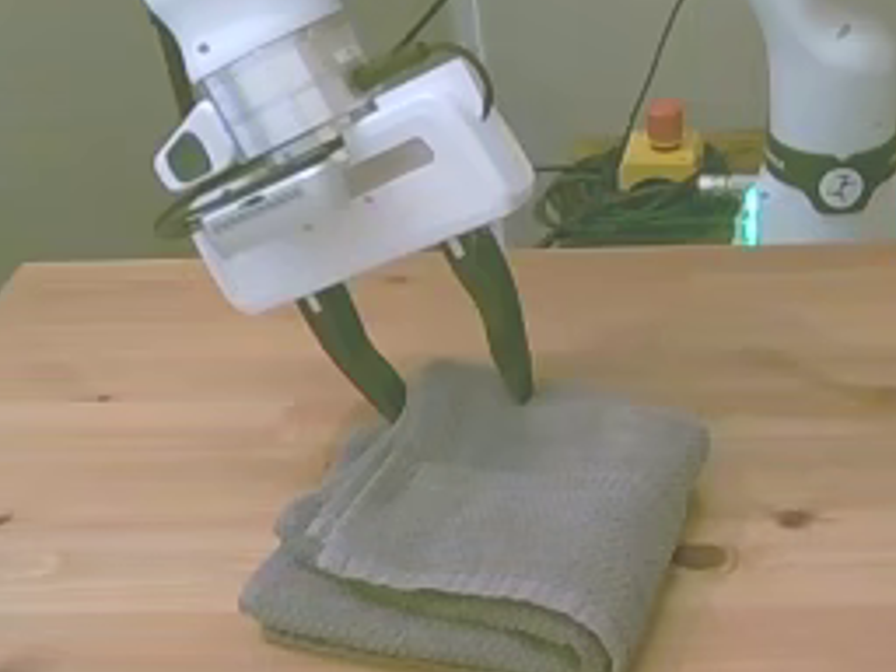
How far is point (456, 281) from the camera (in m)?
0.727
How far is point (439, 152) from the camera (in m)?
0.686
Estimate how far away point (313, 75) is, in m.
0.682
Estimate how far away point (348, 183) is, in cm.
71.7
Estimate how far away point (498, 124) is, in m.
0.698
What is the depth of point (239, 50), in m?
0.672
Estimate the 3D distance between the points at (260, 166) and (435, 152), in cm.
10.6
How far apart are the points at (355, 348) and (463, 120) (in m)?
0.165
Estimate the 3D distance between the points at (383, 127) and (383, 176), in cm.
2.7
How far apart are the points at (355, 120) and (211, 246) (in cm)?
12.8
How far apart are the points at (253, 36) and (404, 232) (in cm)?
12.1
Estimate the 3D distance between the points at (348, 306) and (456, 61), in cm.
17.1
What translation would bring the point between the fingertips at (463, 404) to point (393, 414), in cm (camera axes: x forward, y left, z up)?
0.9, 4.1, -0.6
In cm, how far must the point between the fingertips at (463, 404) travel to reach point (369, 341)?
6.6
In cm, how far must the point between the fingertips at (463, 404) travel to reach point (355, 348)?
6.8
